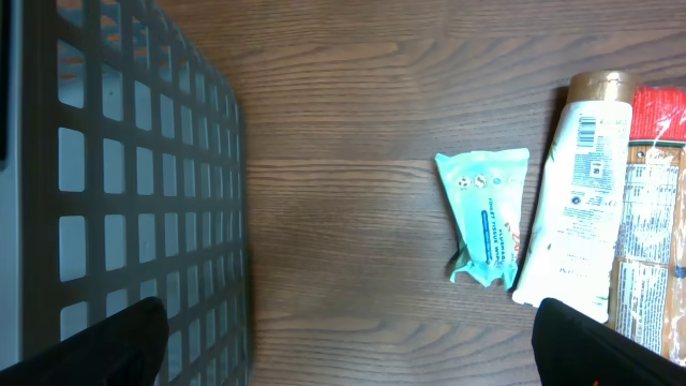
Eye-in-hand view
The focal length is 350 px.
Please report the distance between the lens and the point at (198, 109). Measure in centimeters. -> Roughly 26.0 centimeters from the viewpoint.
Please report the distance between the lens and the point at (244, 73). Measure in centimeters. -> Roughly 38.5 centimeters from the viewpoint.
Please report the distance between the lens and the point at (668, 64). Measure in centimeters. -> Roughly 31.7 centimeters from the viewpoint.
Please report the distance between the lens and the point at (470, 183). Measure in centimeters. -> Roughly 31.7 centimeters from the viewpoint.
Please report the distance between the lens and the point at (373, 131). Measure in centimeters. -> Roughly 35.9 centimeters from the viewpoint.
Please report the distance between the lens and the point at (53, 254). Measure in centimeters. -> Roughly 12.6 centimeters from the viewpoint.
